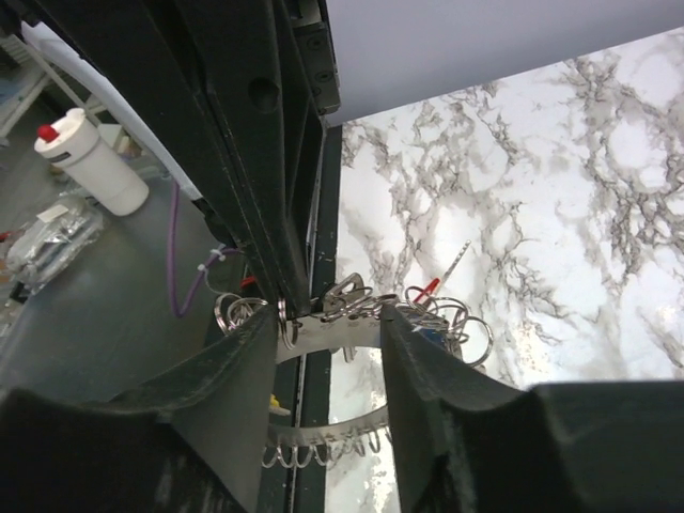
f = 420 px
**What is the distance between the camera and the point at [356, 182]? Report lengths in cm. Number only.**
58.7

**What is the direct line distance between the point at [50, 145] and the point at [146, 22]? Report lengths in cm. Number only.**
66.3

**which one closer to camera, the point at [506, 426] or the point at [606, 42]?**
point at [506, 426]

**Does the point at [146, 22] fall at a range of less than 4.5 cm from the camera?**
no

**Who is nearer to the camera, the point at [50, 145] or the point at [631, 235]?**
point at [631, 235]

